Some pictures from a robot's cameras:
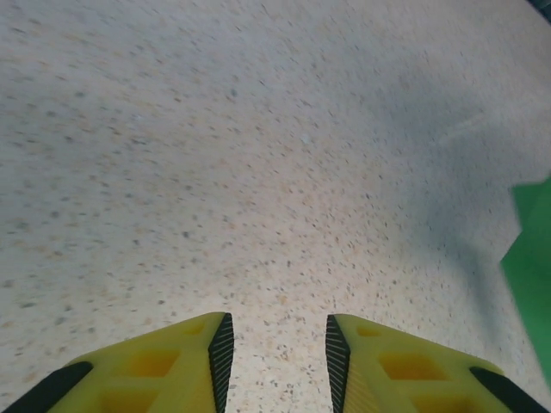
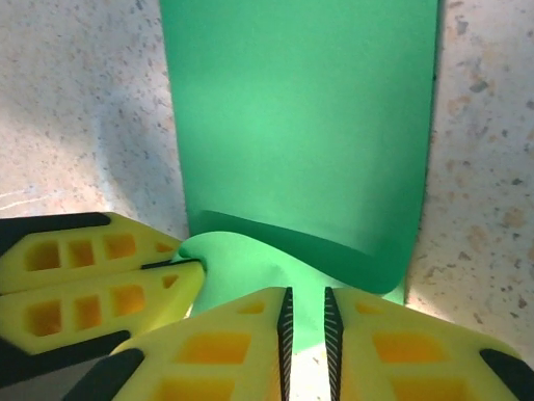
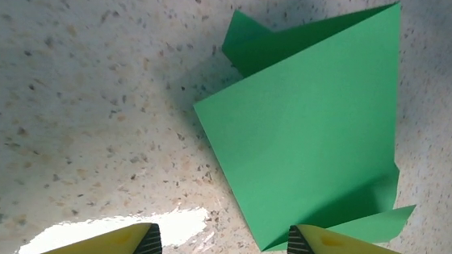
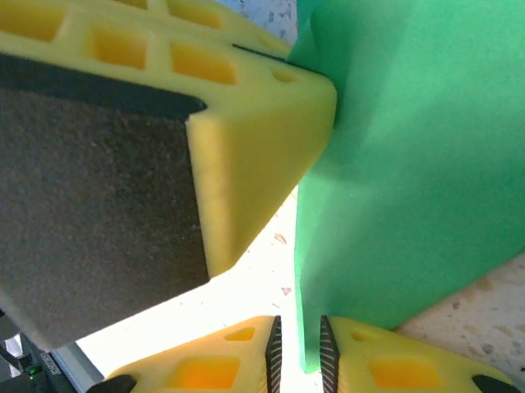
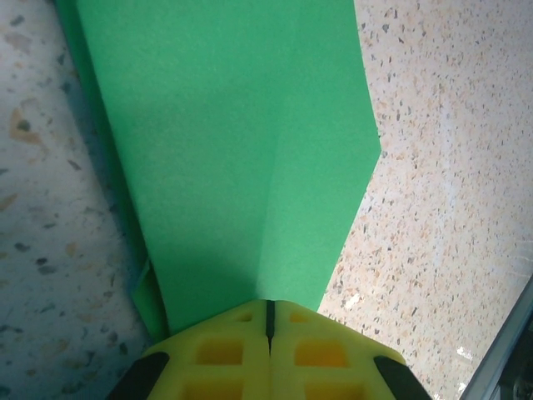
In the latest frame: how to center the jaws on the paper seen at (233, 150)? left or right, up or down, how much The lateral and vertical move bringing the gripper in line with the paper seen at (233, 150) is 1.0 cm left and 4.6 cm up.
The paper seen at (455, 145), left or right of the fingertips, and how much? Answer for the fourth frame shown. To line the gripper up with the paper seen at (455, 145), it needs to move 2.5 cm right.
